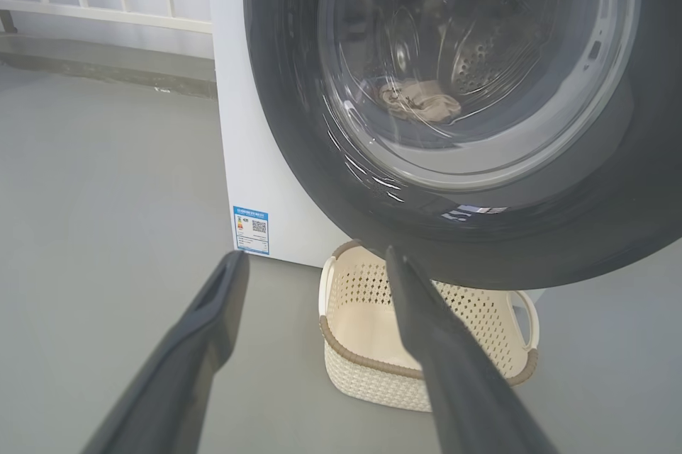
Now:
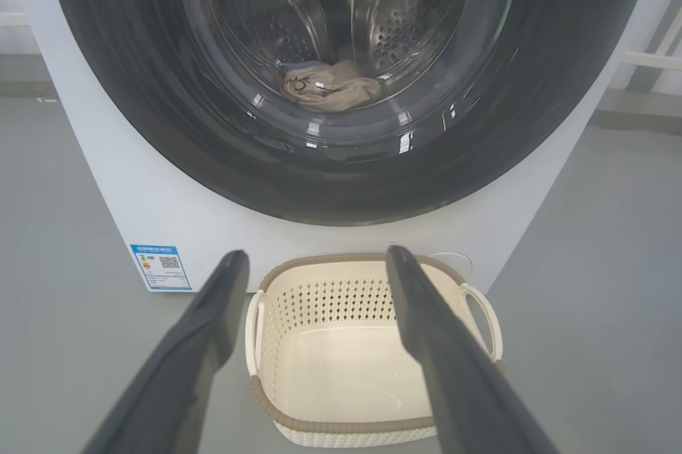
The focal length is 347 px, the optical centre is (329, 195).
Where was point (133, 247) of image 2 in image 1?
[235, 209]
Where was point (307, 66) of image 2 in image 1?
[401, 80]
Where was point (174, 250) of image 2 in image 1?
[266, 216]
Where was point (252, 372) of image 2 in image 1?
[322, 313]
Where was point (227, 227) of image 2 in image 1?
[312, 204]
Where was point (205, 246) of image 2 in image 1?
[290, 217]
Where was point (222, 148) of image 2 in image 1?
[328, 135]
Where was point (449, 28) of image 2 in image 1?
[525, 62]
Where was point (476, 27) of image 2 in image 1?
[547, 64]
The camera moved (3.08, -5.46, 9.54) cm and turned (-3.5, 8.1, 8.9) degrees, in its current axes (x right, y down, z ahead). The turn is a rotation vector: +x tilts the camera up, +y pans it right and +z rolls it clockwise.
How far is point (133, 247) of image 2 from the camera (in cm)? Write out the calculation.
In image 1: (235, 209)
Lens distortion: small
With the camera's turn undone = (235, 209) rotated by (3.5, -8.1, -8.9) degrees = (182, 207)
Shift in x = 182 - 133 = 49 px
Pixels from centre = 182 - 329 = -147 px
Depth = (focal length * move right - pixels from centre * move ahead) / shift = (347 * 3.08 - (-147) * 9.54) / 49 = (1068.76 - (-1402.38)) / 49 = 2471.14 / 49 = 50.4 cm
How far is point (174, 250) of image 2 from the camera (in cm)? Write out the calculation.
In image 1: (266, 216)
Lens distortion: small
With the camera's turn undone = (266, 216) rotated by (3.5, -8.1, -8.9) degrees = (217, 209)
Shift in x = 217 - 174 = 43 px
Pixels from centre = 217 - 329 = -112 px
Depth = (focal length * move right - pixels from centre * move ahead) / shift = (347 * 3.08 - (-112) * 9.54) / 43 = (1068.76 - (-1068.48)) / 43 = 2137.24 / 43 = 49.7 cm
